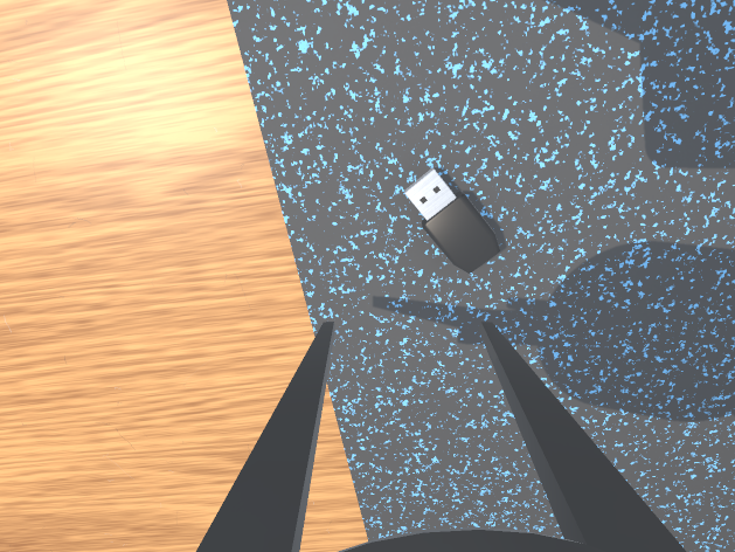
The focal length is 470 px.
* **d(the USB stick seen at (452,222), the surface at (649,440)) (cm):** 12.6
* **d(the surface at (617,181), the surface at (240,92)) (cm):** 12.5
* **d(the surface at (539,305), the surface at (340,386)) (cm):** 8.2
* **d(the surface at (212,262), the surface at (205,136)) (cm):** 4.4
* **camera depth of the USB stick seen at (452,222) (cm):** 15.1
